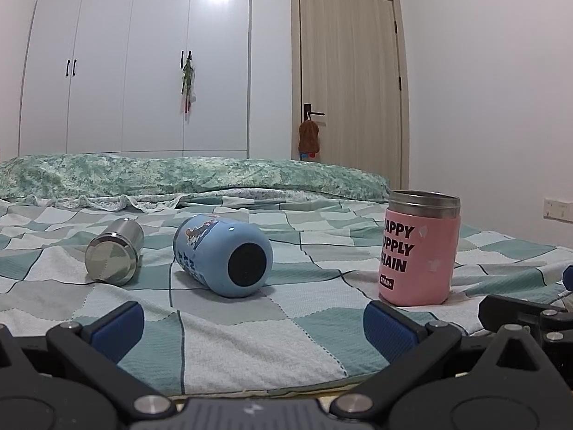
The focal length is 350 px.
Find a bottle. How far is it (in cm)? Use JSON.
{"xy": [224, 255], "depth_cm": 33.7}
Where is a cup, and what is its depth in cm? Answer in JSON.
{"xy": [421, 250], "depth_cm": 29.9}
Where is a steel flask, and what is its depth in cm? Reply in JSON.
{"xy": [115, 251], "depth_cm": 37.4}
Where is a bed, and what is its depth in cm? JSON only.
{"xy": [256, 350], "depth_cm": 22.3}
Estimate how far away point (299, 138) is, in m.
2.341
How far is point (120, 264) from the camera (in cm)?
37.5
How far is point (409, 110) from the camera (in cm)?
241.1
